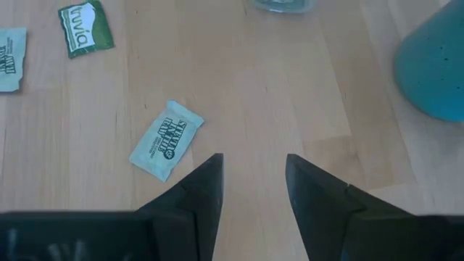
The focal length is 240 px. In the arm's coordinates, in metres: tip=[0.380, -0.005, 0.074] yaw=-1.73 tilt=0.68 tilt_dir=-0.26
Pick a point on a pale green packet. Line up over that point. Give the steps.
Pale green packet: at (160, 149)
Going straight down, the gripper lands at: (236, 184)
Gap right in the image: about -0.060 m
Gap up in the image: about 0.026 m
Image right, in the arm's axes = (cos(yaw), sin(yaw)) = (cos(-1.73), sin(-1.73)) = (-0.159, -0.987)
Image up, in the arm's axes = (-sin(yaw), cos(yaw)) = (0.987, -0.159)
Move = gap right * image right + gap up * image up = -0.060 * (-0.159, -0.987) + 0.026 * (0.987, -0.159) = (0.035, 0.055) m
Goal = tip + move = (0.380, -0.005) + (0.035, 0.055) = (0.415, 0.050) m
Length of the move = sqrt(0.035^2 + 0.055^2) = 0.065 m
Lined up before the move (within 0.02 m)? 0.065 >= 0.02, so no
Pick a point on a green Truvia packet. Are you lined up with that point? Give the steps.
Green Truvia packet: at (84, 22)
Going straight down, the gripper lands at: (236, 184)
Gap right in the image: about -0.135 m
Gap up in the image: about 0.137 m
Image right, in the arm's axes = (cos(yaw), sin(yaw)) = (cos(-1.73), sin(-1.73)) = (-0.159, -0.987)
Image up, in the arm's axes = (-sin(yaw), cos(yaw)) = (0.987, -0.159)
Move = gap right * image right + gap up * image up = -0.135 * (-0.159, -0.987) + 0.137 * (0.987, -0.159) = (0.157, 0.111) m
Goal = tip + move = (0.380, -0.005) + (0.157, 0.111) = (0.537, 0.106) m
Length of the move = sqrt(0.157^2 + 0.111^2) = 0.192 m
Lined up (within 0.02 m)? 0.192 >= 0.02, so no
